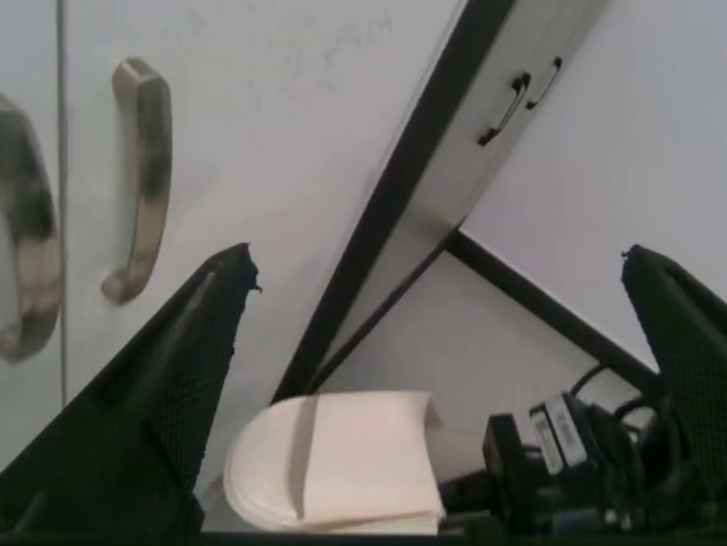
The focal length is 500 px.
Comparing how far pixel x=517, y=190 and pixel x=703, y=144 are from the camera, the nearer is pixel x=703, y=144.
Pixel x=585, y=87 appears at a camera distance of 99.8 cm.
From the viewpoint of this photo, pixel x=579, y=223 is 113.6 cm away.
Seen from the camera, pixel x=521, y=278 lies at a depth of 128.3 cm.
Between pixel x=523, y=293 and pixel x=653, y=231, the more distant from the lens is pixel x=523, y=293.
